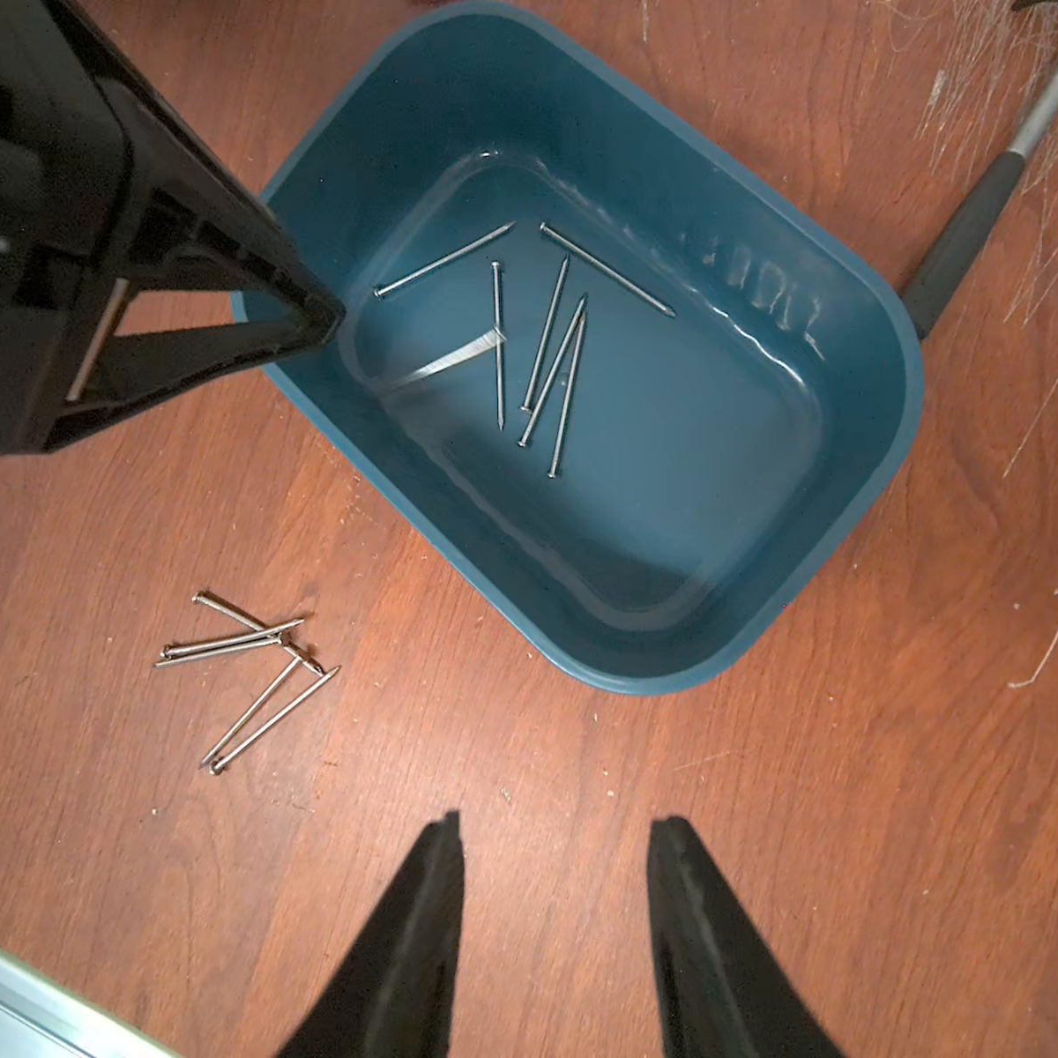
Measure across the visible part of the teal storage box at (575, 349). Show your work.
True span: about 24.1 cm
Edge pixels: (314, 127), (826, 562)
Apparent span = sqrt((826 - 314)^2 + (562 - 127)^2) = 672 px
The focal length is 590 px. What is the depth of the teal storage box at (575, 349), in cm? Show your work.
Distance = focal length * true span / apparent span = 590 * 24.1 / 672 = 21.2 cm
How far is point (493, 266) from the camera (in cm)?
27.4
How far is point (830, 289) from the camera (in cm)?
20.5
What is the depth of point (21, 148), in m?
0.09
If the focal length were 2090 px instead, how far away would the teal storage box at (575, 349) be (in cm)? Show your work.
Distance = focal length * true span / apparent span = 2090 * 24.1 / 672 = 75.0 cm
